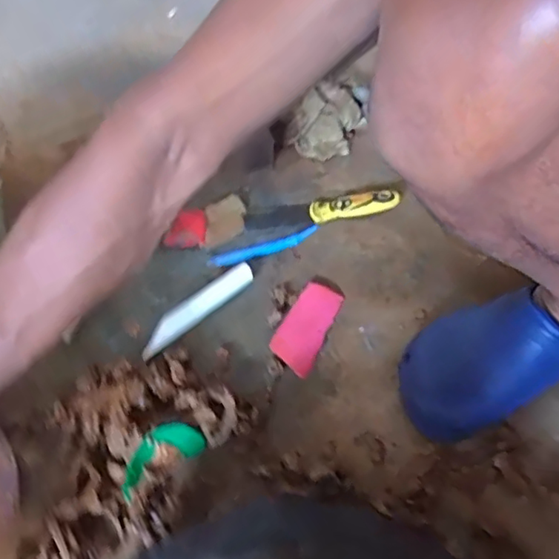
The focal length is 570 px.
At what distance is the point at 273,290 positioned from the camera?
24.88 inches

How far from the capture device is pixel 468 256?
64.5 cm

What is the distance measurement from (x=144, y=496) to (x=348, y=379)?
0.220 metres

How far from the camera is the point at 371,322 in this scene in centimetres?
60.8

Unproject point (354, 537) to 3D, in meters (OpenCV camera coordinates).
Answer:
(0.051, 0.174, 0.384)

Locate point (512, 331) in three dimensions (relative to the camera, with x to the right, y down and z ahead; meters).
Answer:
(0.216, 0.048, 0.525)

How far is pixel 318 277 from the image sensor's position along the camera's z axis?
0.642 metres

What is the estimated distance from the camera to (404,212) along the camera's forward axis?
0.693 m

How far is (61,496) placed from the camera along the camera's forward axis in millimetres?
492

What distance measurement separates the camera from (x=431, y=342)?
0.555m

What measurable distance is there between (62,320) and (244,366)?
0.224 metres

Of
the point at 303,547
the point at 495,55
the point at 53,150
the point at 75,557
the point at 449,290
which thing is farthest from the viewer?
the point at 53,150

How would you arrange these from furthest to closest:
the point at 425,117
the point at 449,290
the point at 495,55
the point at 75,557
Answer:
the point at 449,290 → the point at 75,557 → the point at 425,117 → the point at 495,55

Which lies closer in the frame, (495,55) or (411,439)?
(495,55)

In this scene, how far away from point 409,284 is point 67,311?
383 mm

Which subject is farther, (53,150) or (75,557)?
(53,150)

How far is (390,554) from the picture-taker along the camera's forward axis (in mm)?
375

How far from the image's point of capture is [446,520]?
48.3 cm

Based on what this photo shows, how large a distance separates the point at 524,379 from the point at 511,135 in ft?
1.164

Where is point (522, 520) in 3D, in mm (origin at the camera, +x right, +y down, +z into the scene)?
(205, 204, 479)

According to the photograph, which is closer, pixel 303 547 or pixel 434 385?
pixel 303 547

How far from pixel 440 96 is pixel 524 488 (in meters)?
0.403

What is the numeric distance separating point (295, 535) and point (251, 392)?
0.180 meters
